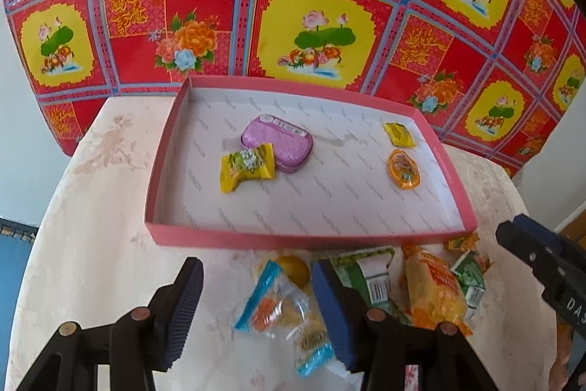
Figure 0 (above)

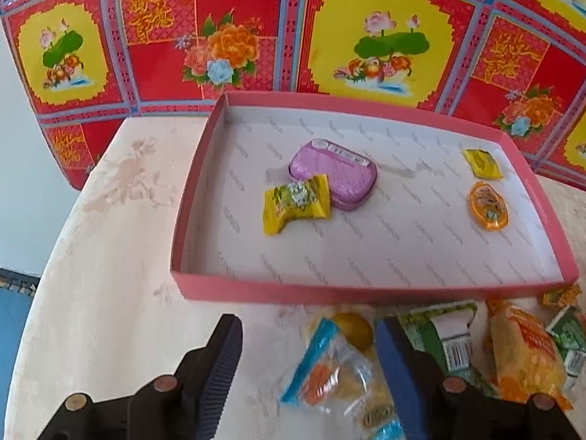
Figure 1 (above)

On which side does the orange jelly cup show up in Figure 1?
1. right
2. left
1. right
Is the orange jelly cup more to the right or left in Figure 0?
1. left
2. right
2. right
